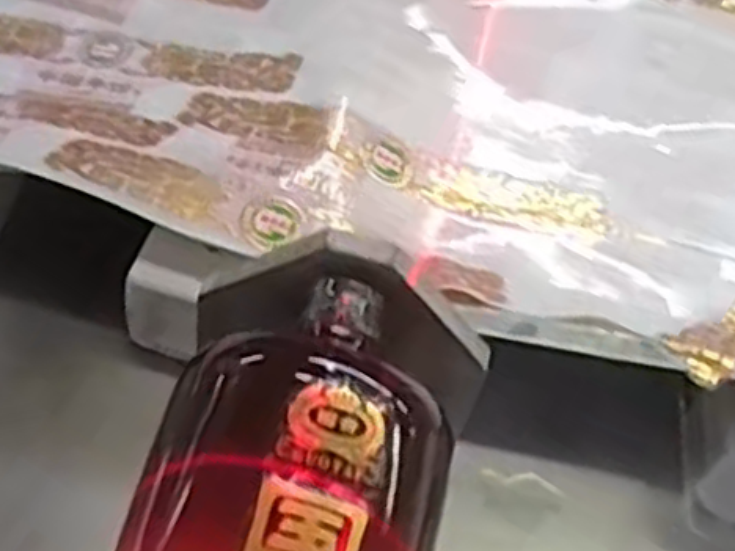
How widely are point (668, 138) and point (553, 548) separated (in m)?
0.195

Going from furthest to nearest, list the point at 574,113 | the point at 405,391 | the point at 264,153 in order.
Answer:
the point at 574,113 > the point at 264,153 > the point at 405,391

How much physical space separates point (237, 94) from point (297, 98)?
27 millimetres

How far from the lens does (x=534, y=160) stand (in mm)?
443

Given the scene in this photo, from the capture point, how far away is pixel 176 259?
39.3 centimetres

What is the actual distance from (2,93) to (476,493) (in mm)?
269

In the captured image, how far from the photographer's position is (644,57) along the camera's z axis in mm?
485

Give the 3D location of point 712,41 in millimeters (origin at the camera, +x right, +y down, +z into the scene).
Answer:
(161, -111, 490)

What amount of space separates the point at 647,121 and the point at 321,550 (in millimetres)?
308

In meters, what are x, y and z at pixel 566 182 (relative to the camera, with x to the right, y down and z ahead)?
(0.085, -0.040, 0.440)

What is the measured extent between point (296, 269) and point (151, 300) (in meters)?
0.100

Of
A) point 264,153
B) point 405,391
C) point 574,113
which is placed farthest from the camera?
point 574,113

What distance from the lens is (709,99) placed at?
1.576 feet

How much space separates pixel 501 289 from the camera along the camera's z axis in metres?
0.390

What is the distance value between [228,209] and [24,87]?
0.127 m

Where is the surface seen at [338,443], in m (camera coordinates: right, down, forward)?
(-0.008, 0.042, 0.243)

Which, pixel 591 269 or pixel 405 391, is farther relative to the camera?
pixel 591 269

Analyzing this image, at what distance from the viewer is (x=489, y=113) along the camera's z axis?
1.493 ft

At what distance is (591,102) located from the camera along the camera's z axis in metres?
0.474

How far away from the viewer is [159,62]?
0.447m

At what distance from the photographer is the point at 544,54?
0.479 meters

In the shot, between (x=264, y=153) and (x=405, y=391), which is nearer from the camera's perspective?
(x=405, y=391)
